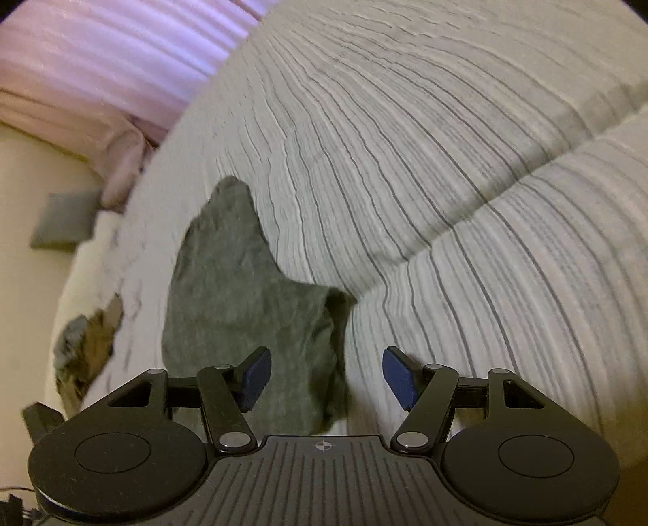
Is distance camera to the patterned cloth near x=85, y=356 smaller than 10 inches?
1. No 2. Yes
1.
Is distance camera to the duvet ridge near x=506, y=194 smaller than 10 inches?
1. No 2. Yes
2.
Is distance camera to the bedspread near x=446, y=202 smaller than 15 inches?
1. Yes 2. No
1.
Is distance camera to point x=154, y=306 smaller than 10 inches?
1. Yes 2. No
2.
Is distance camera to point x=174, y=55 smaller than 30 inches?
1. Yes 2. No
2.
